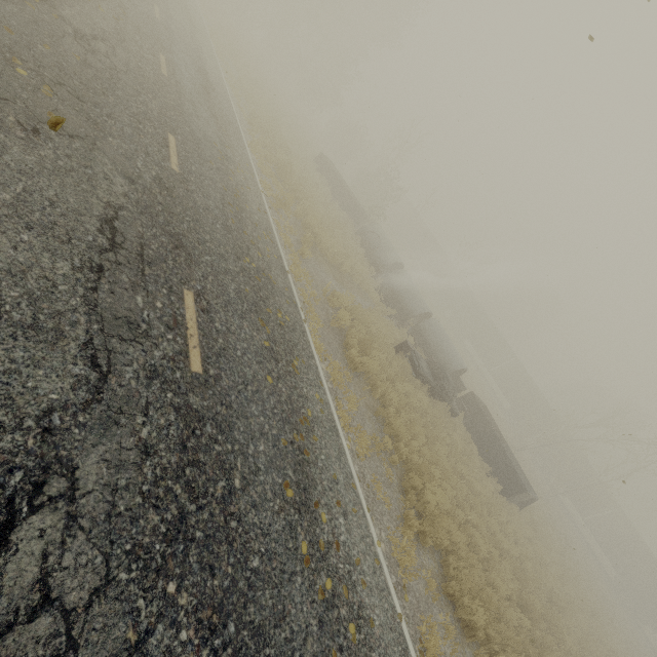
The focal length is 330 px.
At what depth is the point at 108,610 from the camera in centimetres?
255

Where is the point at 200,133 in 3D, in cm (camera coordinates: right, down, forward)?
(-368, -561, 947)

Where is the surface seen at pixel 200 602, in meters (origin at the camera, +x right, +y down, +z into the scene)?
(-1.20, 2.57, 3.08)

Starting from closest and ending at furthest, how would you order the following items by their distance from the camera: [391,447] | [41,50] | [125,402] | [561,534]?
[125,402] < [41,50] < [391,447] < [561,534]

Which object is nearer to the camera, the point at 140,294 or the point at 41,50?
the point at 140,294

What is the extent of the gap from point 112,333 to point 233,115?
13.6m

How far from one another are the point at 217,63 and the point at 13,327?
1956 cm

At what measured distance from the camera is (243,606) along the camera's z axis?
338 centimetres

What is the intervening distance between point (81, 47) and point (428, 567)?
13.3 metres

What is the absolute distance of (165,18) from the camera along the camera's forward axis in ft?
42.7

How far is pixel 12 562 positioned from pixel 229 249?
5919mm

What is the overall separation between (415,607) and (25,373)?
7.28 meters

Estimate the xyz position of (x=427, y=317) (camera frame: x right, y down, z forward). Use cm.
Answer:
(665, -72, 2205)

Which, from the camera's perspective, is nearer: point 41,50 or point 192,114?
point 41,50

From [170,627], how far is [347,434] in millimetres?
5065

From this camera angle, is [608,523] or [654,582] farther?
[608,523]

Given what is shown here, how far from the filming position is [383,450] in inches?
340

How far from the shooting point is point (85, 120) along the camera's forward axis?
5.58m

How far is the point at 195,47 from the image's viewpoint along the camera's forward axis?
14570mm

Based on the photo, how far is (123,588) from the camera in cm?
269

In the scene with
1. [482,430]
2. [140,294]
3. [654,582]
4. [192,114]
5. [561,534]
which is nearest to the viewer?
[140,294]
